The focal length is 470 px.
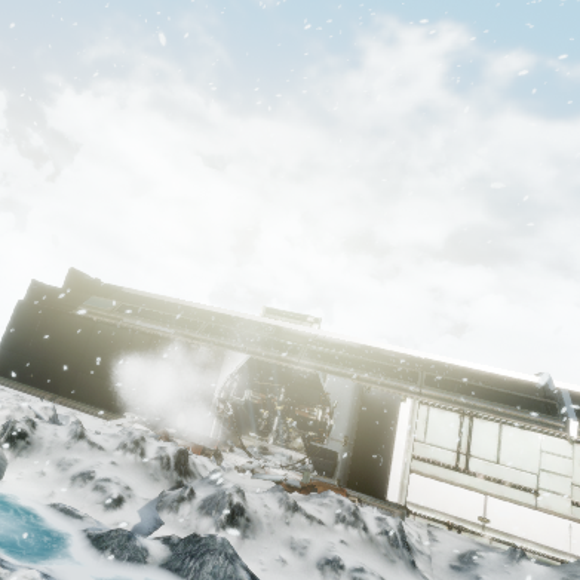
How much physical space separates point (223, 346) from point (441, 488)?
7.23 meters

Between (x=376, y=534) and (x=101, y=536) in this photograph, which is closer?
(x=101, y=536)

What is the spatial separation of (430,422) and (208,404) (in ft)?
20.6

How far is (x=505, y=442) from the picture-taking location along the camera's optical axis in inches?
526

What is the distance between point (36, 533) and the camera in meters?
7.89

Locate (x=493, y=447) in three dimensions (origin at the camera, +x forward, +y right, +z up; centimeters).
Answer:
(1337, 508, -394)

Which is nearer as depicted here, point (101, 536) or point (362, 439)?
point (101, 536)

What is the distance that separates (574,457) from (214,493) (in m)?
8.98

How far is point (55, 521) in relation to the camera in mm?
8184

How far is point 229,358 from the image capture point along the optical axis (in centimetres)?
1475

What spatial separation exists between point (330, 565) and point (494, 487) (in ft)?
19.9

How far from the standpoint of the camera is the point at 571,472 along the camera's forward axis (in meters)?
13.0

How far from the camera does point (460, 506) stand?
13.2 m

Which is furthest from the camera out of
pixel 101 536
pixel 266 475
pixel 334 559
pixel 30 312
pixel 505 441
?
pixel 30 312

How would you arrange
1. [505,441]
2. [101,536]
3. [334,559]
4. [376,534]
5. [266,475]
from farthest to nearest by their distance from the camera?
[505,441] > [266,475] > [376,534] > [334,559] > [101,536]

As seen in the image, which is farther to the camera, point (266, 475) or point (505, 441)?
point (505, 441)

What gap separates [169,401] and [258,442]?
6713 millimetres

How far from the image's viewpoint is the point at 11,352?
16621 mm

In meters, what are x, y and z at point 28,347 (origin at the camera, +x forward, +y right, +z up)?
(16.55, -9.45, -2.08)

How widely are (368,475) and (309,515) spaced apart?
4118 millimetres

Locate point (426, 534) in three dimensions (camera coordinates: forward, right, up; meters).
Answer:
(12.44, 3.11, -5.70)

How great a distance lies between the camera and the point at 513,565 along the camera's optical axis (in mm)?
10636

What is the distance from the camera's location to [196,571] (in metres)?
7.42
